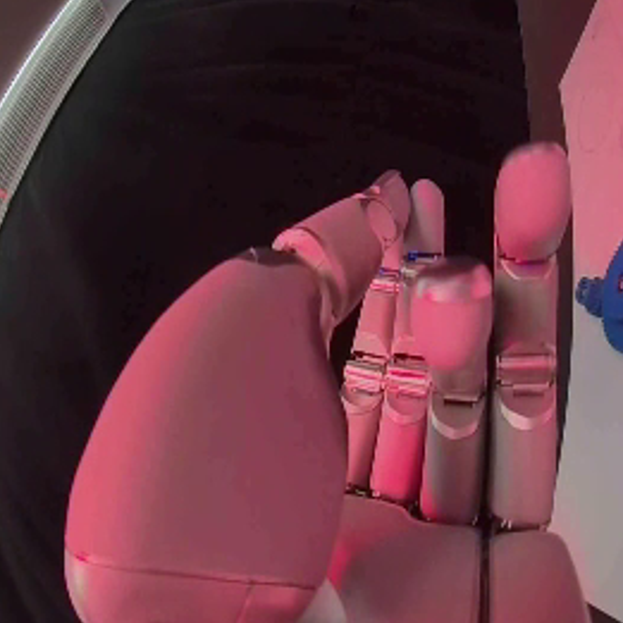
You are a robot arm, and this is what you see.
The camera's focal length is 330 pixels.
what depth is the spot at pixel x=115, y=249 at
(in inches)
30.9
Estimate the camera's range to the spot at pixel x=597, y=230. (in inches)
7.4
Answer this for the image: the spot at pixel x=514, y=139 closer to the camera than the spot at pixel x=385, y=46? Return a boolean.
True
Depth reading at the spot at pixel x=239, y=56 (inches)?
34.8
Determine the distance from the spot at pixel x=385, y=46 to the spot at pixel x=118, y=144. (in inches)
34.0
Depth reading at the spot at pixel x=118, y=144 (inches)?
35.7
How far back from the lens is the spot at pixel x=144, y=89 (inches)?
37.7
Distance of the spot at pixel x=597, y=230 relative to the spot at pixel x=239, y=56 (inches)?
39.9
